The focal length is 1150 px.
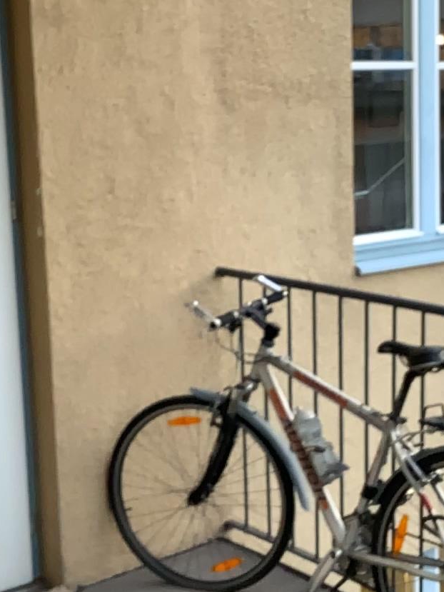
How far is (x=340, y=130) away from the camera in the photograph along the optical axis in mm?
4444

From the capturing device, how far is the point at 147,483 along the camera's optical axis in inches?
162

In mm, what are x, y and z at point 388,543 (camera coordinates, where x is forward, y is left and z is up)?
(3531, -513, -758)

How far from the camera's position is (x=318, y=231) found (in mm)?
4459

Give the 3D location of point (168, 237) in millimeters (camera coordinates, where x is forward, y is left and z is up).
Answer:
(4072, 186, 207)

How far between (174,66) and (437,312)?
4.68 ft

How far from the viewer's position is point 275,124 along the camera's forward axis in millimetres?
4315

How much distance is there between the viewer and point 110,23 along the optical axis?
3.84 meters

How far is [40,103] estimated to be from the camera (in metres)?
3.71

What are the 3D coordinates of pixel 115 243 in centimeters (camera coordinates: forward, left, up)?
(395, 36, 18)

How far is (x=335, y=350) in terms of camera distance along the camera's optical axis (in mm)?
4268

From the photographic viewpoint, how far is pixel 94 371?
3.96 m

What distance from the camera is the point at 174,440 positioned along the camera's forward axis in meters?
4.09
